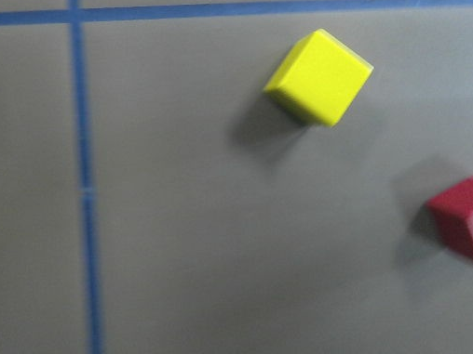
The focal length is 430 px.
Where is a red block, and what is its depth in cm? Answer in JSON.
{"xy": [470, 211], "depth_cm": 32.6}
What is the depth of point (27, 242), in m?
0.332
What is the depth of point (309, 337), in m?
0.365
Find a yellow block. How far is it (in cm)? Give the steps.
Position in the image: (317, 81)
Endpoints: (294, 113), (344, 45)
Size in the image = sqrt((344 - 294)**2 + (113 - 45)**2) = 84 px
Actual size ~ 5.9 cm
Distance = focal length * actual size / size in the image = 430 * 5.9 / 84 = 30.2 cm
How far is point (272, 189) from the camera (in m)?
0.353
